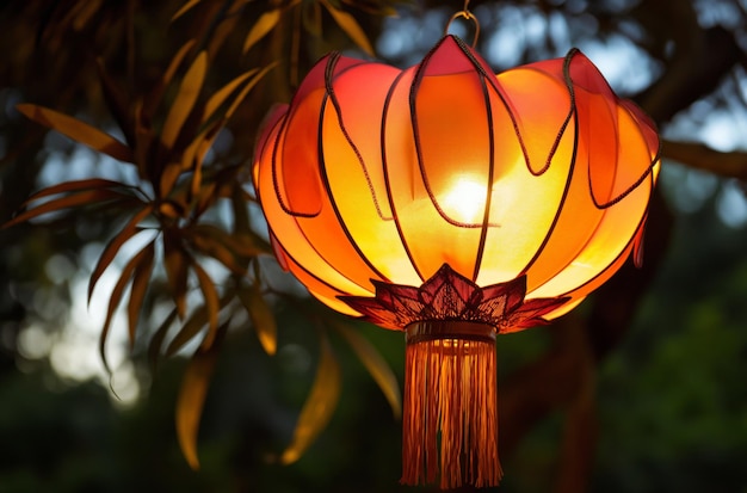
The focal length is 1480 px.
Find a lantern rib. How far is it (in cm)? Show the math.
Location: (570, 170)
Edge pixels: (525, 272), (568, 57)
Size in pixels = √((568 - 525)² + (272 - 57)²) = 219 px
Physical size ≈ 16.9 cm
Distance = focal length · physical size / size in pixels = 1480 · 16.9 / 219 = 114.2 cm
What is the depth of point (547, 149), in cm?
111.7
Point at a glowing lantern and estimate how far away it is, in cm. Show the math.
Location: (455, 219)
Edge pixels: (415, 480), (476, 54)
Size in pixels = √((476 - 415)² + (480 - 54)²) = 430 px
Physical size ≈ 33.8 cm
Distance = focal length · physical size / size in pixels = 1480 · 33.8 / 430 = 116.3 cm
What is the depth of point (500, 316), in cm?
121.5
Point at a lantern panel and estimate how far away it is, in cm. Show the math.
Location: (363, 171)
Edge pixels: (349, 71), (380, 276)
Size in pixels = √((380 - 349)² + (276 - 71)²) = 207 px
Physical size ≈ 16.1 cm
Distance = focal length · physical size / size in pixels = 1480 · 16.1 / 207 = 115.1 cm
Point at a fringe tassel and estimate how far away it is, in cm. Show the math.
Location: (450, 405)
Edge pixels: (449, 321), (451, 487)
Size in pixels = √((451 - 449)² + (487 - 321)²) = 166 px
Physical size ≈ 13.7 cm
Distance = focal length · physical size / size in pixels = 1480 · 13.7 / 166 = 122.1 cm
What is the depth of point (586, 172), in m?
1.144
